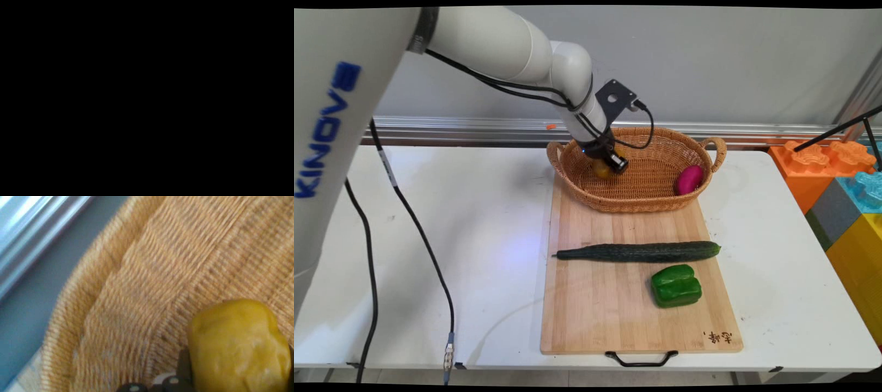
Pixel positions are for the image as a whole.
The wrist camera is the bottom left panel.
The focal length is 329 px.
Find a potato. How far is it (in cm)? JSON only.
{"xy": [239, 355], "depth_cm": 14.8}
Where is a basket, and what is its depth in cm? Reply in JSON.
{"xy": [109, 342], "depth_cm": 23.2}
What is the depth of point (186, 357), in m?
0.17
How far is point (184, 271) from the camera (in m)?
0.25
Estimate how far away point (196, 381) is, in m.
0.15
